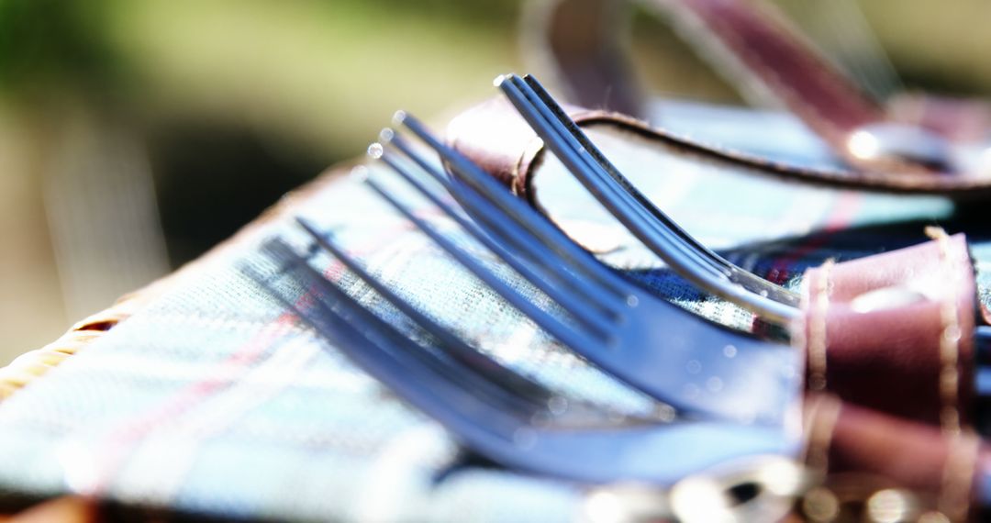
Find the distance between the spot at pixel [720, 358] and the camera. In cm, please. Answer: approximately 22.6 centimeters
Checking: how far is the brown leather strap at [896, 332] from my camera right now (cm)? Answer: approximately 21.2 centimeters
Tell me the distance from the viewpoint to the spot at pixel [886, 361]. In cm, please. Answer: approximately 21.0 centimeters
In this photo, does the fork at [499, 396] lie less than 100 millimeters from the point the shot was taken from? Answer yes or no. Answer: no
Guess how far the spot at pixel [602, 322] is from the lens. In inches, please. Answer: approximately 9.1 inches
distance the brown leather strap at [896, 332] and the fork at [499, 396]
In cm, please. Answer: approximately 5.3 centimeters
